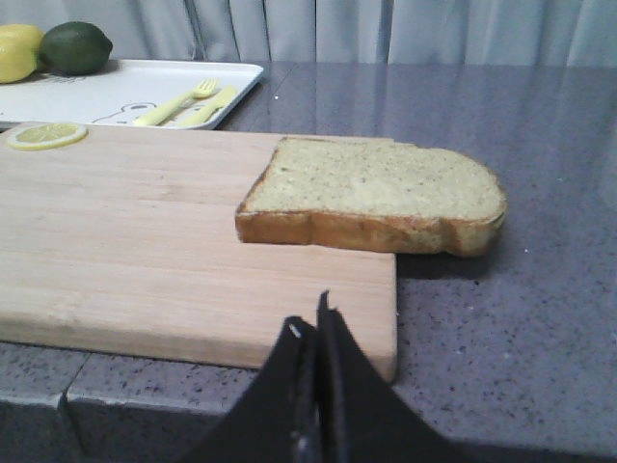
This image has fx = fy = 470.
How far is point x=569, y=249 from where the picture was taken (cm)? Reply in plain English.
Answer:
Point x=569, y=249 sits 28cm from the camera.
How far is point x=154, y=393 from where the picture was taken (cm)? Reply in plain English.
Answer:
Point x=154, y=393 sits 19cm from the camera.
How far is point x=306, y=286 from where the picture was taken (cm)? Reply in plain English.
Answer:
Point x=306, y=286 sits 22cm from the camera.
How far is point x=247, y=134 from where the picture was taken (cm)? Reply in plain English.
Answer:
Point x=247, y=134 sits 40cm from the camera.
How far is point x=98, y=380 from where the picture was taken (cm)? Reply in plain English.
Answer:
Point x=98, y=380 sits 20cm from the camera.
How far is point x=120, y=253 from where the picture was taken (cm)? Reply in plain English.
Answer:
Point x=120, y=253 sits 25cm from the camera.
